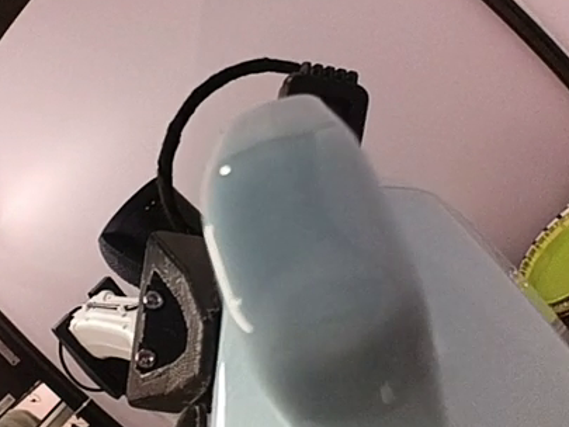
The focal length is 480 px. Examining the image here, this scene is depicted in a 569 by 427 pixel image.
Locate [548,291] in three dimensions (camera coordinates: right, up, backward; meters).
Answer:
(0.336, -0.102, -0.546)

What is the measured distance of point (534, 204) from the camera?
75.4 cm

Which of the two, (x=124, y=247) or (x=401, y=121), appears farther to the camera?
(x=401, y=121)

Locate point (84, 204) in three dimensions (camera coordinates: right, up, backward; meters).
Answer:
(-0.332, 0.013, -0.756)

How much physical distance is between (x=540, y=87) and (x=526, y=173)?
0.150 m

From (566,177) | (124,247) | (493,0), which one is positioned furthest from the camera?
(566,177)

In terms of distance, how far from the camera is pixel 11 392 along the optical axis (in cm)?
82.5

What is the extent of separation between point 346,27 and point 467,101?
231 mm

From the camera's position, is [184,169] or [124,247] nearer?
[124,247]

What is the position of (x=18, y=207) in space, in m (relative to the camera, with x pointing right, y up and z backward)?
(-0.464, 0.006, -0.756)

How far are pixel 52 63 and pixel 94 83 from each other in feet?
0.301

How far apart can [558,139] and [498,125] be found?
0.124m

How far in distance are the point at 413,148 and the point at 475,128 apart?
114 millimetres

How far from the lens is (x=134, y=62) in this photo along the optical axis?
731mm

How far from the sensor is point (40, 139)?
743 mm

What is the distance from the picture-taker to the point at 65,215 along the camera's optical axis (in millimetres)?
758

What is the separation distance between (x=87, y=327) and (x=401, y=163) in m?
0.521

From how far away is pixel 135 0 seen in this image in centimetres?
71.9

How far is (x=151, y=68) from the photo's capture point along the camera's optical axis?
0.732 m

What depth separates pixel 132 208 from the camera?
254 mm

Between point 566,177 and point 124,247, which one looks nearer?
point 124,247

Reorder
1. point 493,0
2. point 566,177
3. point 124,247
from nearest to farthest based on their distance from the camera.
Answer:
1. point 124,247
2. point 493,0
3. point 566,177

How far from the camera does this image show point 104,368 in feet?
1.614
